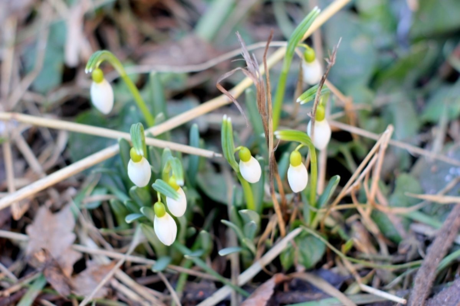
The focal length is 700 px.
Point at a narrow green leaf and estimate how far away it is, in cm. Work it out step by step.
Location: (193, 157)
Endpoints: (192, 186), (195, 123)
Apparent size = √((195 − 192)² + (186 − 123)²) = 63 px
Actual size ≈ 3.1 cm
Depth = focal length × actual size ÷ apparent size = 700 × 3.1 ÷ 63 = 34.4 cm
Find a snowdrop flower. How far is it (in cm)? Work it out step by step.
Location: (101, 92)
Endpoints: (96, 68), (106, 114)
Apparent size = √((106 − 96)² + (114 − 68)²) = 47 px
Actual size ≈ 2.3 cm
Depth = focal length × actual size ÷ apparent size = 700 × 2.3 ÷ 47 = 34.3 cm
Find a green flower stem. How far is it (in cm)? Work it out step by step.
Location: (288, 61)
Endpoints: (273, 129), (315, 8)
Apparent size = √((315 − 273)² + (129 − 8)²) = 128 px
Actual size ≈ 5.9 cm
Depth = focal length × actual size ÷ apparent size = 700 × 5.9 ÷ 128 = 32.3 cm
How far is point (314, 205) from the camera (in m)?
0.333
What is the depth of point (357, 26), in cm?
43.1
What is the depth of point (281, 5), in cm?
47.4
